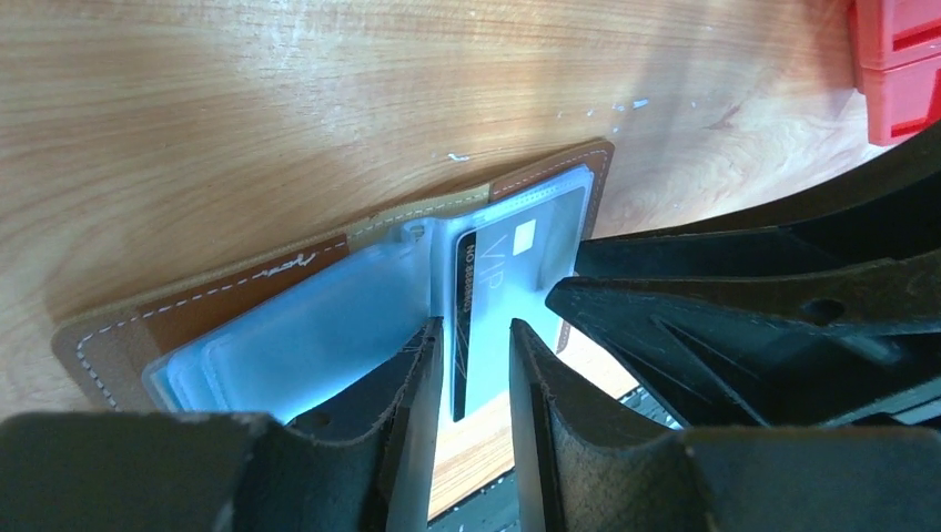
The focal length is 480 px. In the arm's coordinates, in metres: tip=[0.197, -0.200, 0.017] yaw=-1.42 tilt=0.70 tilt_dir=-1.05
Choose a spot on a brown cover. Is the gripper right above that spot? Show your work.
Brown cover: pixel (122, 335)
Where the gripper would land: (462, 315)
Gap right in the image ~ -0.081 m
Gap up in the image ~ 0.035 m, ignoring height (the point only appears below the landing spot because of the viewpoint)
Image right, in the arm's axes = (cos(yaw), sin(yaw)) = (cos(-1.42), sin(-1.42)) = (0.150, -0.989)
Image up, in the arm's axes = (-sin(yaw), cos(yaw)) = (0.989, 0.150)
Move = gap right * image right + gap up * image up = -0.081 * (0.150, -0.989) + 0.035 * (0.989, 0.150) = (0.022, 0.085) m
Target = tip + move = (0.197, -0.200) + (0.022, 0.085) = (0.219, -0.115) m
Length of the move = sqrt(0.022**2 + 0.085**2) = 0.088 m
Lined up (within 0.02 m)? 0.088 >= 0.02, so no
